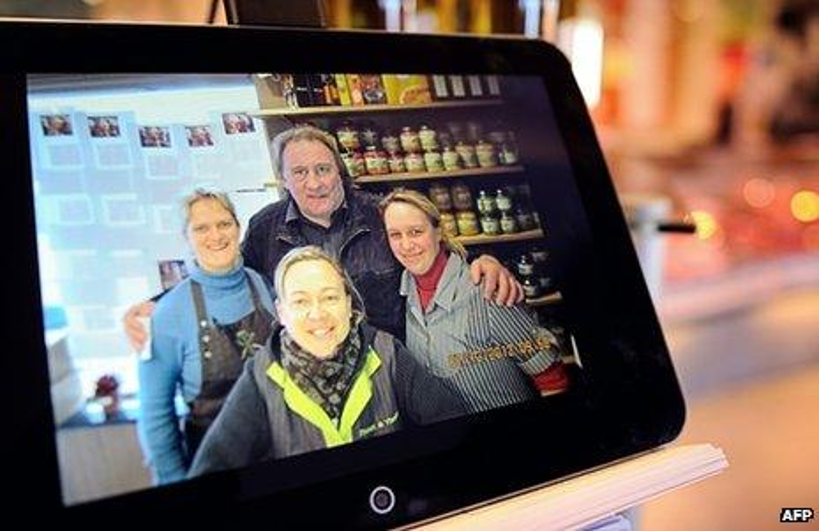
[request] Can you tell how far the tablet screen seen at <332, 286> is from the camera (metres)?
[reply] Roughly 0.448 m from the viewpoint.
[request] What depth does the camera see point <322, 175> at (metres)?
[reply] The camera is 0.461 m from point <322, 175>.
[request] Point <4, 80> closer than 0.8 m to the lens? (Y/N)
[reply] Y
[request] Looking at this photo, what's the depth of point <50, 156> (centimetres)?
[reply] That's 41.5 cm.
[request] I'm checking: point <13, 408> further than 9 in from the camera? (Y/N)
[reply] Y
